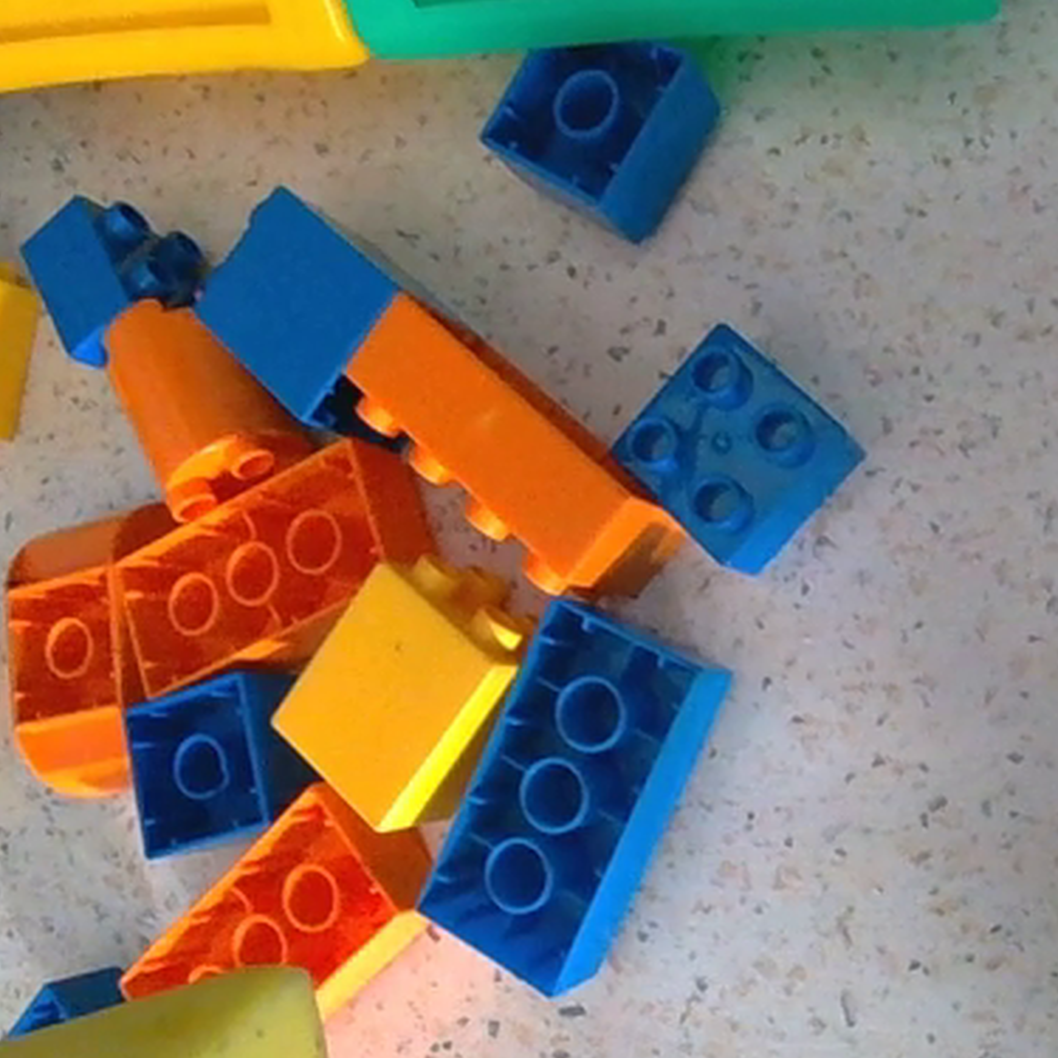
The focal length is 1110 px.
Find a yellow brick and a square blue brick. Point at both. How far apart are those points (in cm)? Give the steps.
Yellow brick: at (387, 712), depth: about 19.8 cm
Square blue brick: at (732, 447), depth: about 19.4 cm
Offset across the image: about 7.7 cm
Depth offset = 19.8 - 19.4 = 0.4 cm
Total distance = sqrt(offset across the image^2 + depth offset^2) = sqrt(7.7^2 + 0.4^2) = 7.7 cm
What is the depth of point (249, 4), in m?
0.21
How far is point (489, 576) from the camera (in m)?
0.22
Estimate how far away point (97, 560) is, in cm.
23.7
